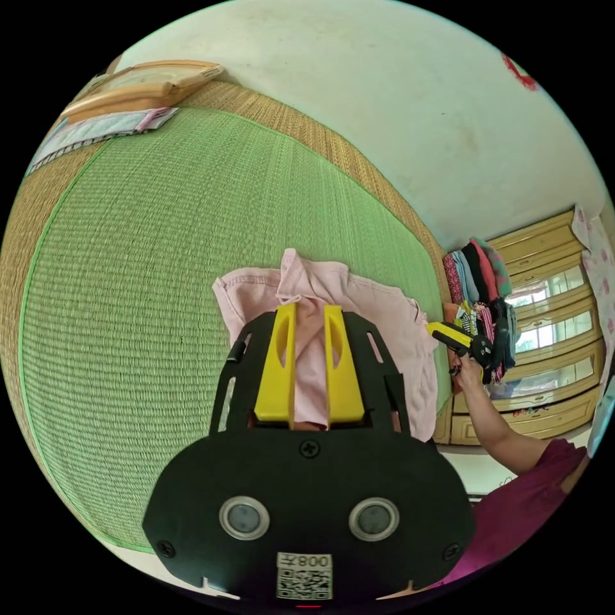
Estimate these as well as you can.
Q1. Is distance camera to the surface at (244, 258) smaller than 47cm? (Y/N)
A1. Y

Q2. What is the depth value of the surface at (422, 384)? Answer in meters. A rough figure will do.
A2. 0.53m, roughly.

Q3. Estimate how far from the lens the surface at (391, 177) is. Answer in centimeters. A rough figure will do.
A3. I'd estimate 90cm.

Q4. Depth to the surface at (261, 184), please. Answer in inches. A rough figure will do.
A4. About 12in from the camera.

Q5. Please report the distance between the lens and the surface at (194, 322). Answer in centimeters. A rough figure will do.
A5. Roughly 20cm from the viewpoint.

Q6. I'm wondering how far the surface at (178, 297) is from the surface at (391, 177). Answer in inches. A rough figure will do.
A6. approx 52in

